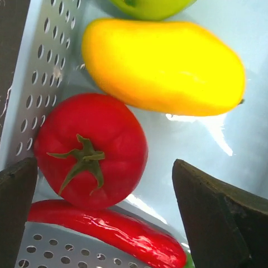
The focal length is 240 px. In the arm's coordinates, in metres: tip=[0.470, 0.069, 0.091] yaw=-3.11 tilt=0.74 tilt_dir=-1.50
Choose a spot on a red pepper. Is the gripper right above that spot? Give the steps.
Red pepper: at (115, 228)
Spot straight below the gripper: (103, 164)
Gap right in the picture ≈ 0.007 m
Gap up in the picture ≈ -0.064 m
Picture right, in the arm's axes = (cos(yaw), sin(yaw)) = (cos(-3.11), sin(-3.11)) = (-1.000, -0.032)
Picture up, in the arm's axes = (-sin(yaw), cos(yaw)) = (0.032, -1.000)
Move = gap right × picture right + gap up × picture up = 0.007 × (-1.000, -0.032) + (-0.064) × (0.032, -1.000) = (-0.009, 0.064) m
Goal = tip + move = (0.470, 0.069) + (-0.009, 0.064) = (0.461, 0.133) m
Distance to move = √((-0.009)² + 0.064²) = 0.065 m
Lined up (within 0.02 m)? 0.065 ≥ 0.02, so no
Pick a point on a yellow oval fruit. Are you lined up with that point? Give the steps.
Yellow oval fruit: at (162, 66)
Spot straight below the gripper: (103, 164)
Gap right in the picture ≈ 0.037 m
Gap up in the picture ≈ 0.062 m
Picture right, in the arm's axes = (cos(yaw), sin(yaw)) = (cos(-3.11), sin(-3.11)) = (-1.000, -0.032)
Picture up, in the arm's axes = (-sin(yaw), cos(yaw)) = (0.032, -1.000)
Move = gap right × picture right + gap up × picture up = 0.037 × (-1.000, -0.032) + 0.062 × (0.032, -1.000) = (-0.035, -0.063) m
Goal = tip + move = (0.470, 0.069) + (-0.035, -0.063) = (0.435, 0.006) m
Distance to move = √((-0.035)² + (-0.063)²) = 0.072 m
Lined up (within 0.02 m)? 0.072 ≥ 0.02, so no
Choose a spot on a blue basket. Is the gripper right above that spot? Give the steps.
Blue basket: at (43, 73)
Spot straight below the gripper: (103, 164)
Gap right in the picture ≈ -0.038 m
Gap up in the picture ≈ 0.057 m
Picture right, in the arm's axes = (cos(yaw), sin(yaw)) = (cos(-3.11), sin(-3.11)) = (-1.000, -0.032)
Picture up, in the arm's axes = (-sin(yaw), cos(yaw)) = (0.032, -1.000)
Move = gap right × picture right + gap up × picture up = -0.038 × (-1.000, -0.032) + 0.057 × (0.032, -1.000) = (0.040, -0.056) m
Goal = tip + move = (0.470, 0.069) + (0.040, -0.056) = (0.510, 0.013) m
Distance to move = √(0.040² + (-0.056)²) = 0.069 m
Lined up (within 0.02 m)? 0.069 ≥ 0.02, so no
